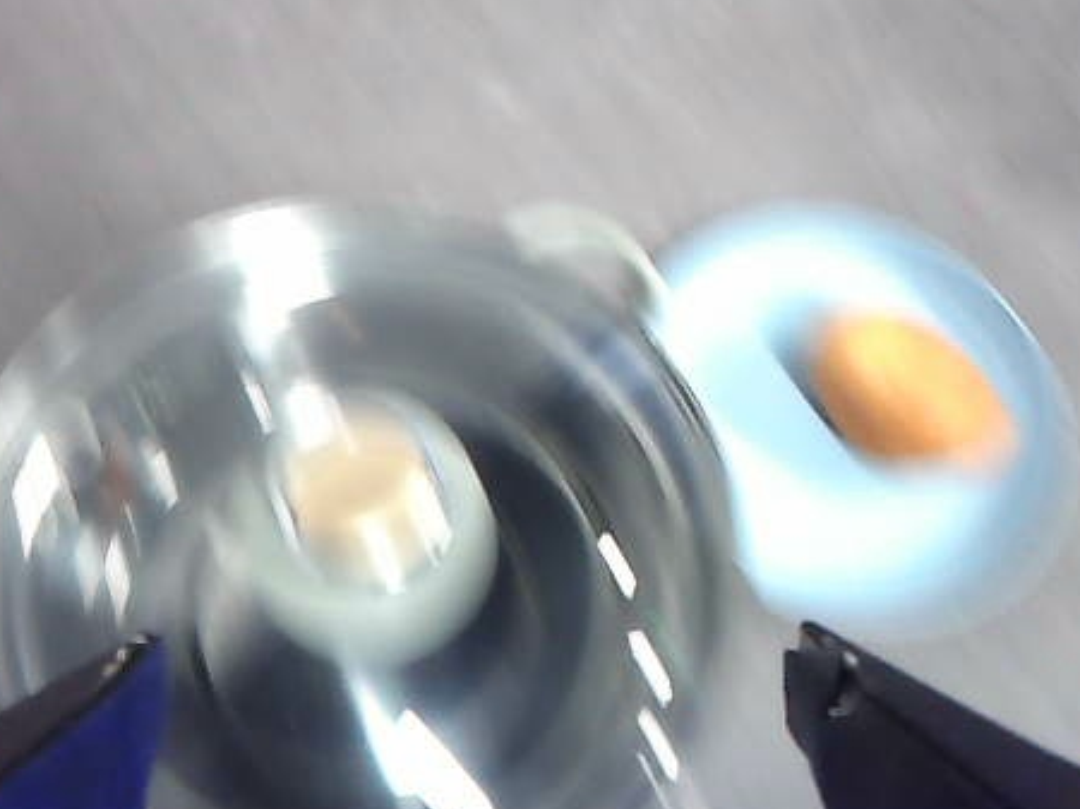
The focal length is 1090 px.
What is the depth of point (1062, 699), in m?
0.478
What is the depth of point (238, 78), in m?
0.565
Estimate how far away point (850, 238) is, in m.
0.538
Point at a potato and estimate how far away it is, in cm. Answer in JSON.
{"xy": [915, 385], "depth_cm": 46.4}
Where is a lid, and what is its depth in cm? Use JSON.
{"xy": [342, 584], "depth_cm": 29.6}
